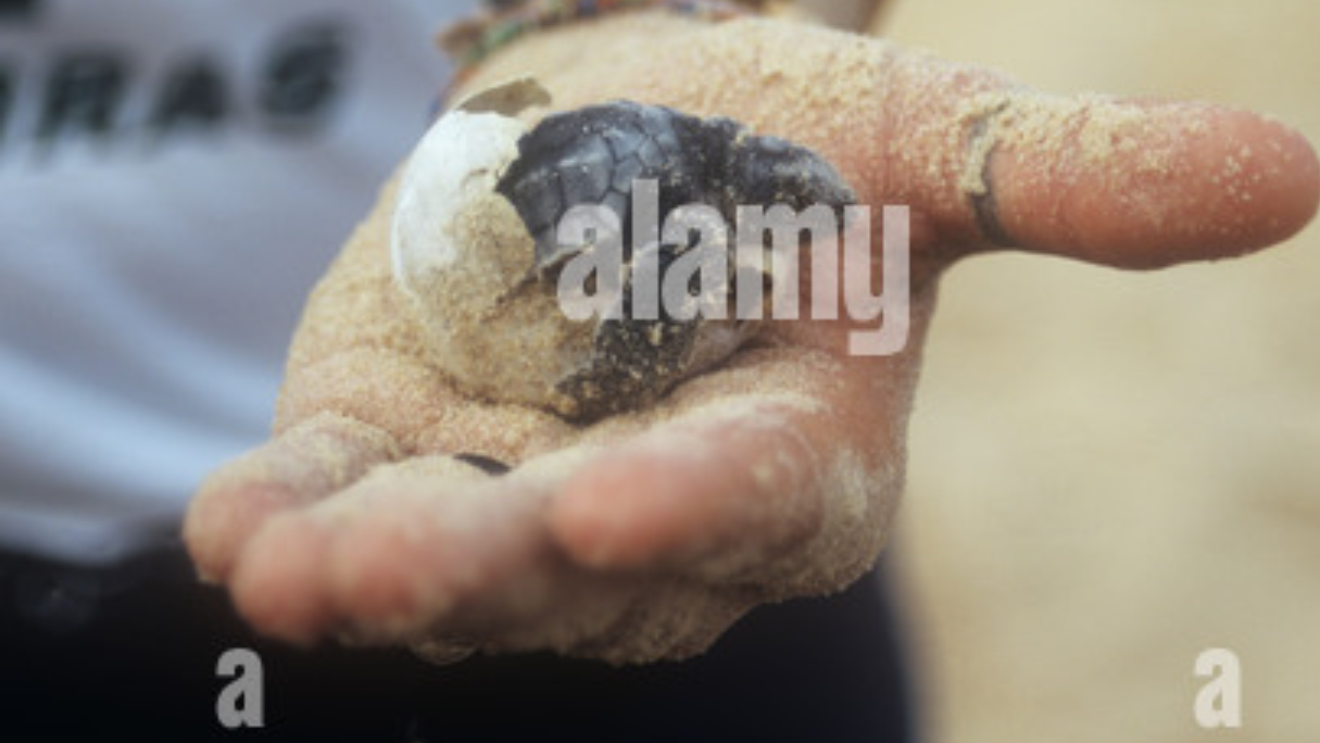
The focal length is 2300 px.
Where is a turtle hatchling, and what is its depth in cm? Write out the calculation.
Pixel: (526, 249)
Edge pixels: (399, 285), (845, 184)
Size in pixels = sqrt((845 - 399)^2 + (285 - 184)^2) = 457 px
Physical size ≈ 5.6 cm
Distance from the camera = focal length * physical size / size in pixels = 2300 * 5.6 / 457 = 28.2 cm
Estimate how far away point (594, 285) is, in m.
0.279
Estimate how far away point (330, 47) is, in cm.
40.5
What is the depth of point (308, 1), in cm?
40.3
